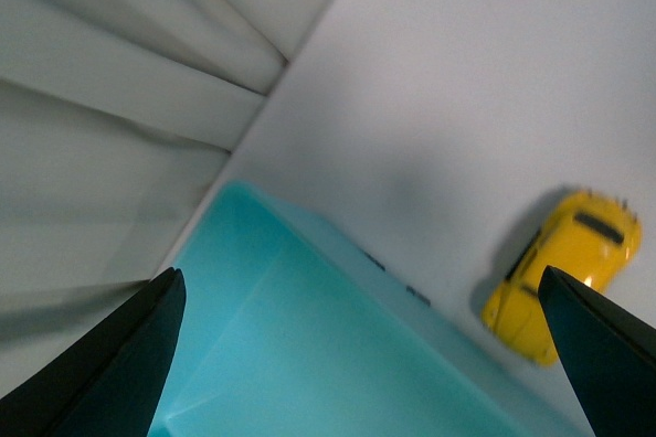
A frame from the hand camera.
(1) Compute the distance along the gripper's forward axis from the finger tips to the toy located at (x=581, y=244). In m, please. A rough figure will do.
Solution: 0.11
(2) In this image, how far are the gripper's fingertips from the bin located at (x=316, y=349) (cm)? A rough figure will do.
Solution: 24
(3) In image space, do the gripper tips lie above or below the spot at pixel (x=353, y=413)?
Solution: above
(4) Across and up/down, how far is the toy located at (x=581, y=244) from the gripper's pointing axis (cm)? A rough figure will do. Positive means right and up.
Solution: 13, -8
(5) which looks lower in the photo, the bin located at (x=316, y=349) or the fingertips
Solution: the bin located at (x=316, y=349)
